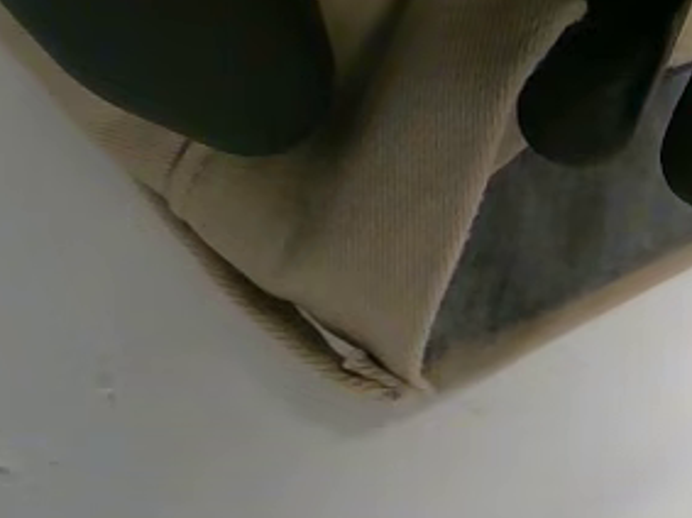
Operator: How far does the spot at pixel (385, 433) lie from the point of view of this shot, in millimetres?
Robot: around 154 millimetres
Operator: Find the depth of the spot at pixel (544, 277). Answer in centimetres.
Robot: around 16.4 centimetres
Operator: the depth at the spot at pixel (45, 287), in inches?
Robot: around 5.8 inches
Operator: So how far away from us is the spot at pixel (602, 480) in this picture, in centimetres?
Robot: around 16.0 centimetres
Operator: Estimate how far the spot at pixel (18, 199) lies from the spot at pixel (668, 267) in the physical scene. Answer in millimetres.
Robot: around 110 millimetres
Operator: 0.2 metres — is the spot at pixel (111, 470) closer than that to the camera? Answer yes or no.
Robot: yes
